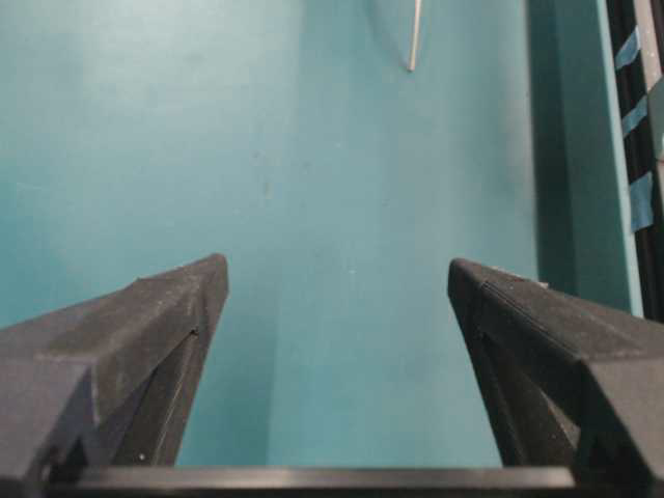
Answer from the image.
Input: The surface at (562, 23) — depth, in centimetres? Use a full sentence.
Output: From where the picture was taken, the surface at (562, 23) is about 28.1 cm away.
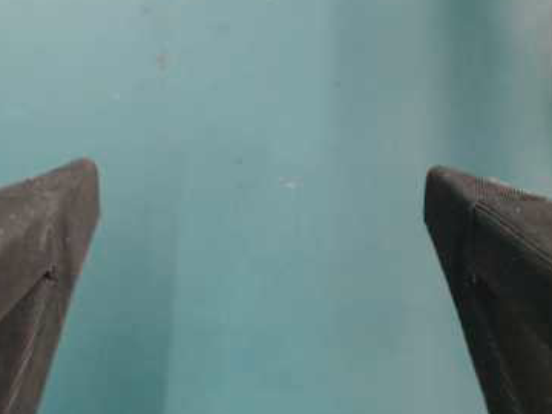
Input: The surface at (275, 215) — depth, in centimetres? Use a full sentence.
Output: From where the picture was taken, the surface at (275, 215) is about 22.7 cm away.
